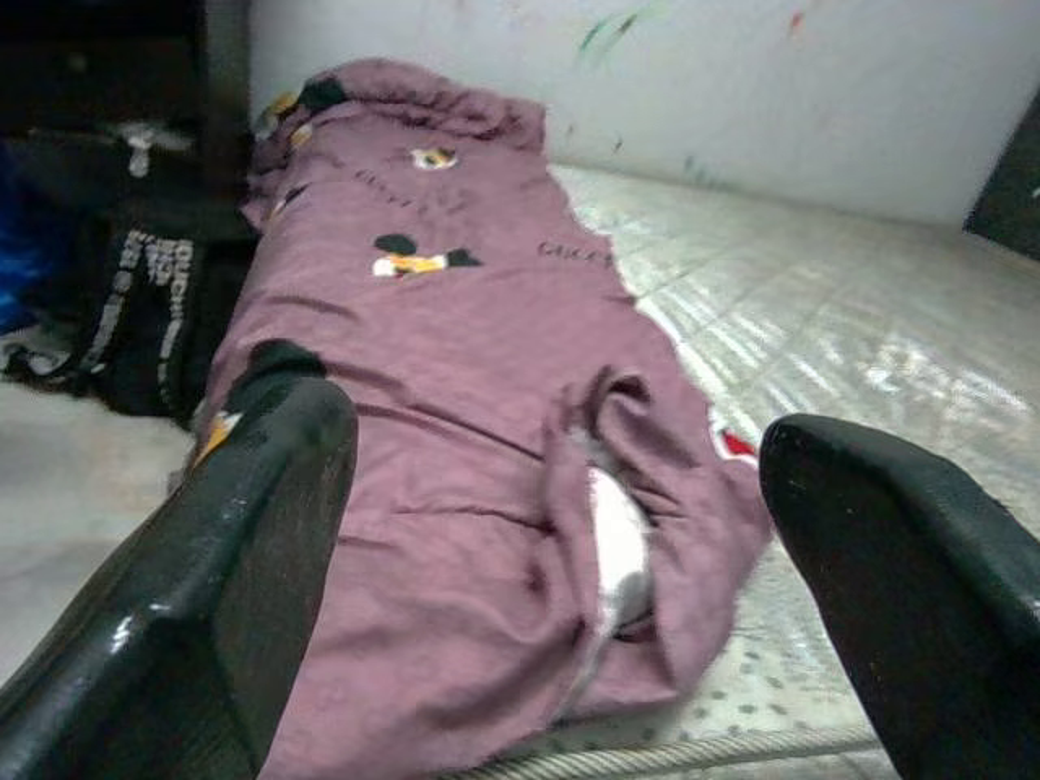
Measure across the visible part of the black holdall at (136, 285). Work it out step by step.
Physical span ≈ 33.2 cm
Edges: (97, 394), (167, 200)
Span in pixels = √((167 - 97)² + (394 - 200)²) = 206 px
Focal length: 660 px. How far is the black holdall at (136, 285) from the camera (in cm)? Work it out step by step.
Depth = focal length · physical span / span in pixels = 660 · 33.2 / 206 = 106.4 cm
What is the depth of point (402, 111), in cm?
130.2
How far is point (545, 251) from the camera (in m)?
0.88
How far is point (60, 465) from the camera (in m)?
0.94
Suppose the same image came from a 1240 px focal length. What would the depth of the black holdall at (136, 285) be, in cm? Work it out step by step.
Depth = focal length · physical span / span in pixels = 1240 · 33.2 / 206 = 199.8 cm
